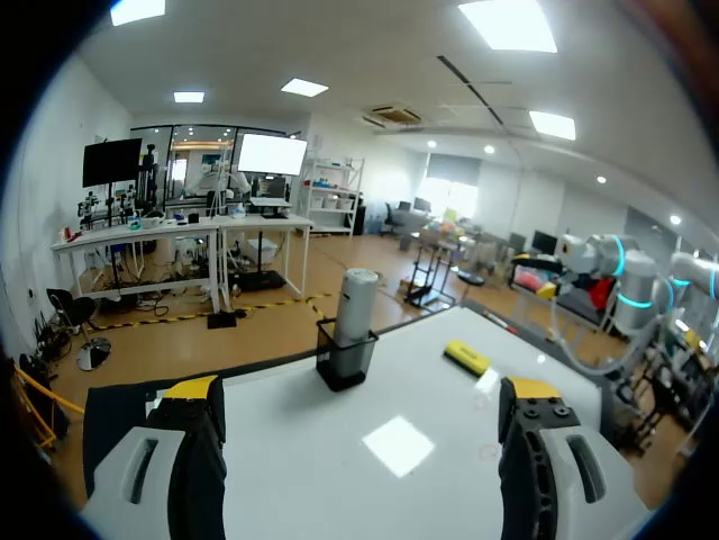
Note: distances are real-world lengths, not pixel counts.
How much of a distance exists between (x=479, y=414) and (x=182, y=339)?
5.908 feet

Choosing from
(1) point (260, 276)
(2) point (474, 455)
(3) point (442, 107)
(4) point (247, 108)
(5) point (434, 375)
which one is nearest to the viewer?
(2) point (474, 455)

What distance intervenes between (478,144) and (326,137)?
3103 mm

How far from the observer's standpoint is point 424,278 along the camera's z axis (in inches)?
127.10

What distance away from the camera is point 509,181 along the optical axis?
421.4 centimetres

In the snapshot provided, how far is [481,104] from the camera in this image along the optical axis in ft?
7.329

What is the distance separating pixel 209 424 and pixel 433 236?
7.627 ft

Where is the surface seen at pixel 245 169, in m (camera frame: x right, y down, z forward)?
(-1.059, -0.966, 1.759)

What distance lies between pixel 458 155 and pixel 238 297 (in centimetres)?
554.4

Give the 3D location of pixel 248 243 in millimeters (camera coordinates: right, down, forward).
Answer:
(-1460, -438, 2721)

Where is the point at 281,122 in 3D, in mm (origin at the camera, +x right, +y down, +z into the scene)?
(-1999, -3736, 4546)

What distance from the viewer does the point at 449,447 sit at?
10.92 inches

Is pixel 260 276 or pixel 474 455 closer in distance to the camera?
pixel 474 455

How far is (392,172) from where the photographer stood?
5642 millimetres

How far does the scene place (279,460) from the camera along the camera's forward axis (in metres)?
0.222

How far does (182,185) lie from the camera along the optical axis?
410.5cm

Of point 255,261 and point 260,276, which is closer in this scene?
point 260,276

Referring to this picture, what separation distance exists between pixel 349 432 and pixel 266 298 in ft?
6.664

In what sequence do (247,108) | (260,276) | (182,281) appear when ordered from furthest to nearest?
(247,108) > (260,276) > (182,281)

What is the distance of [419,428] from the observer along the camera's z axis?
1.025 feet

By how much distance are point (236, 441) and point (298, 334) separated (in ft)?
5.064

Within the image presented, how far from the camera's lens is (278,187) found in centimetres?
206.3

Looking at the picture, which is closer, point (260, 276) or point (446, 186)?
point (260, 276)
